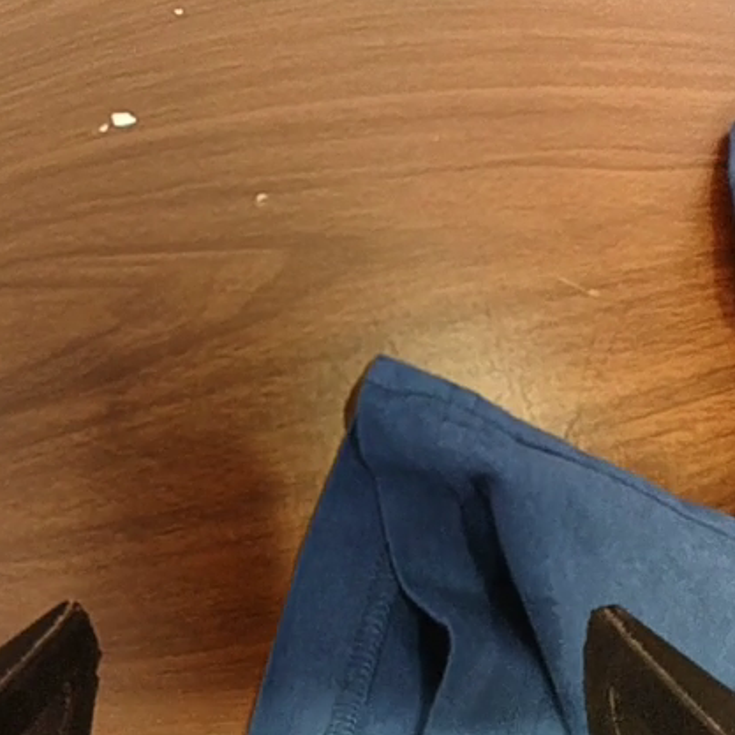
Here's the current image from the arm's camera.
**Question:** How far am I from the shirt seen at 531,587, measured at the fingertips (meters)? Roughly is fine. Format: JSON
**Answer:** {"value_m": 0.04}

